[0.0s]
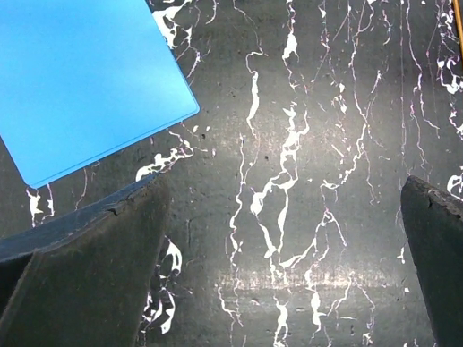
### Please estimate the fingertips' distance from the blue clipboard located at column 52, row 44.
29.9cm

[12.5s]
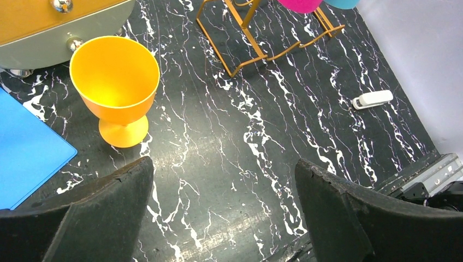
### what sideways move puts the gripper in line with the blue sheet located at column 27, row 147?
27.6cm left

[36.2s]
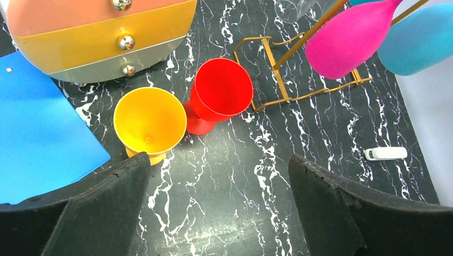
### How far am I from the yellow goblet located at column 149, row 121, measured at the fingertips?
23.2cm

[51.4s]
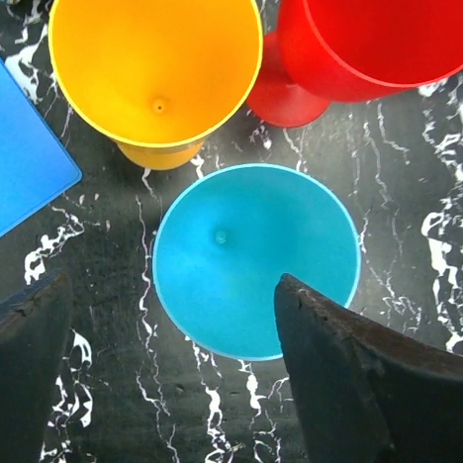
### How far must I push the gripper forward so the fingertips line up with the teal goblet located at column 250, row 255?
7.6cm

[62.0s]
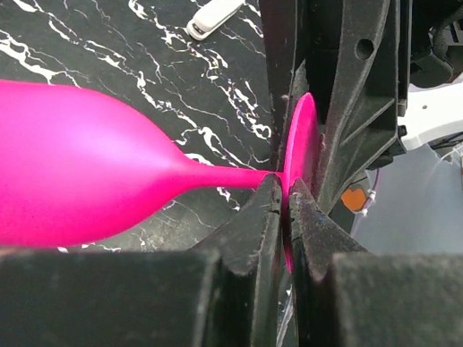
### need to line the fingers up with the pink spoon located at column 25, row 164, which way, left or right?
left

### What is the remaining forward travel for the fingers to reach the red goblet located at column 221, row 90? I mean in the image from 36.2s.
20.9cm

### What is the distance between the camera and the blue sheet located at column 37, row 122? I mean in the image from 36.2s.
36.7cm

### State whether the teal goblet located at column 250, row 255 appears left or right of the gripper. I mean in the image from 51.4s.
right

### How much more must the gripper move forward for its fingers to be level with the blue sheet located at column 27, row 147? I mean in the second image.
11.0cm

